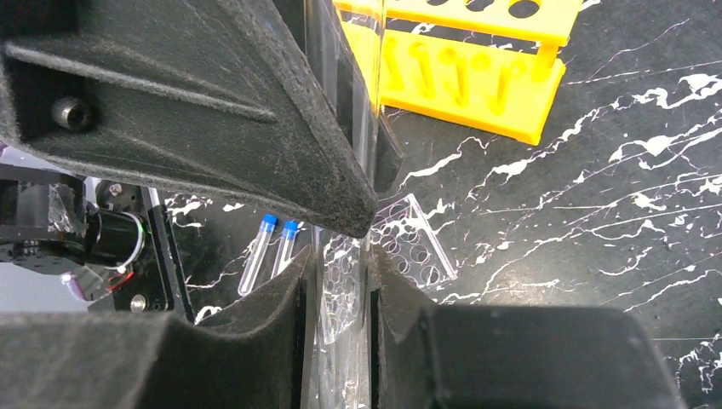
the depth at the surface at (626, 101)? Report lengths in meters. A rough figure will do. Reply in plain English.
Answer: I'd estimate 0.31 m.
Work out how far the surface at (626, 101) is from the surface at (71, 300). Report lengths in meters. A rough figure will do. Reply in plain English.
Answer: Roughly 0.62 m.
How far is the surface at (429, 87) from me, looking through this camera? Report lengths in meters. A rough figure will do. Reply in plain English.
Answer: Approximately 0.33 m.
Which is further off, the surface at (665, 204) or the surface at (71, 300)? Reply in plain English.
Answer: I'd go with the surface at (71, 300).
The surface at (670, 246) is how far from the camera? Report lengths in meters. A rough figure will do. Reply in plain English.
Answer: Maybe 0.27 m.
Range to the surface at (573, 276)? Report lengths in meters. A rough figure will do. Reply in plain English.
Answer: Estimated at 0.29 m.
